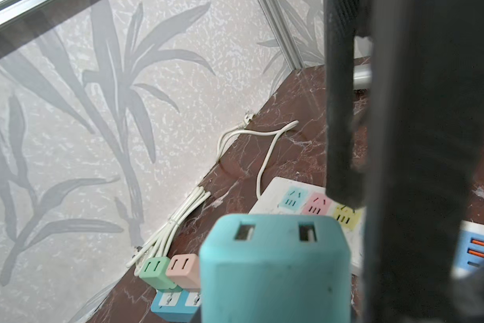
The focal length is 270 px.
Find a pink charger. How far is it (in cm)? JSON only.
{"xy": [183, 271], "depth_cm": 30.9}
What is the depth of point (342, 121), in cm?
9.9
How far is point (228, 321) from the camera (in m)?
0.069
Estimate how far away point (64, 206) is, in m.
0.457
